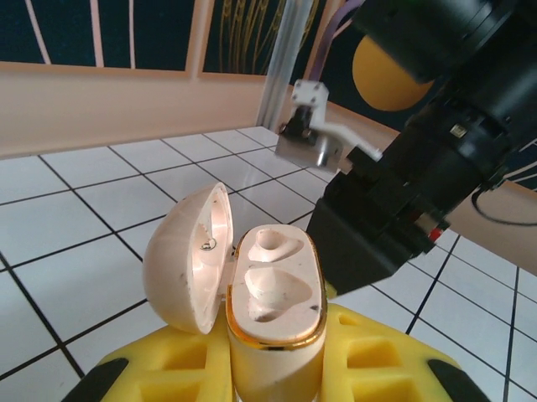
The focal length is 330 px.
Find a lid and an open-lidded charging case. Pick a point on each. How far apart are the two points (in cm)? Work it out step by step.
Lid: pixel (189, 249), depth ≈ 6.5 cm
Open-lidded charging case: pixel (271, 285), depth ≈ 8.2 cm
Offset in the image plane ≈ 2.0 cm
Depth offset = 8.2 − 6.5 = 1.7 cm
Distance = √(offset in the image plane² + depth offset²) = √(2.0² + 1.7²) = 2.6 cm
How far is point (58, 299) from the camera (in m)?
0.282
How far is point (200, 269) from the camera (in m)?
0.076
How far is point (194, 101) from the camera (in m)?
0.681
